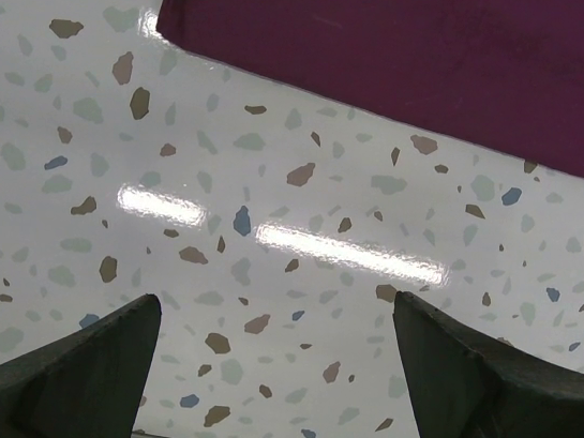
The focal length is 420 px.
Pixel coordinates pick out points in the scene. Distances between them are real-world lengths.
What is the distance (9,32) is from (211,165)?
0.145 metres

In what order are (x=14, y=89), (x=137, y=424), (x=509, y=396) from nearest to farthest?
1. (x=509, y=396)
2. (x=14, y=89)
3. (x=137, y=424)

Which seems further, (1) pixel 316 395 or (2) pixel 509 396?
(1) pixel 316 395

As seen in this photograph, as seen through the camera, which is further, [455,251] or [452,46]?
[455,251]

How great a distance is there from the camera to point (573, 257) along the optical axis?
0.322 metres

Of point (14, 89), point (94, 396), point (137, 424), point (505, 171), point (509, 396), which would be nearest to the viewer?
point (509, 396)

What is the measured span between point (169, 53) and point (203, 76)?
0.025 m

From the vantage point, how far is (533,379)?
71mm

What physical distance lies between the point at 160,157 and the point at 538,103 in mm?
263

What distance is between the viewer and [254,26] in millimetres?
266

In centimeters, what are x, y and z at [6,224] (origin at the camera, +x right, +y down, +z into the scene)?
(-19.6, 0.4, 28.9)

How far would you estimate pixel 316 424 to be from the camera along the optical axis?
1.134 feet

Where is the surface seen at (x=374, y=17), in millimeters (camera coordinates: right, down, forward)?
(53, -129, 269)

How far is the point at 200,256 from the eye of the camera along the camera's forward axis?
0.995ft

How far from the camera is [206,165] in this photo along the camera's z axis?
28.8cm

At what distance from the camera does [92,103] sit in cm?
27.3

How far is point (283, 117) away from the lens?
283 millimetres

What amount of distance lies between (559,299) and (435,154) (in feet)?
0.539

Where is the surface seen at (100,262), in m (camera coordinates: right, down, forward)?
(-0.137, 0.032, 0.300)

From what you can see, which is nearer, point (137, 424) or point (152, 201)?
point (152, 201)

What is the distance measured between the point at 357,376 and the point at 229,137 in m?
0.213

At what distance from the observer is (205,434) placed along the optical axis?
34.1 centimetres

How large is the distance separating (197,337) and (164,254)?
0.232 ft
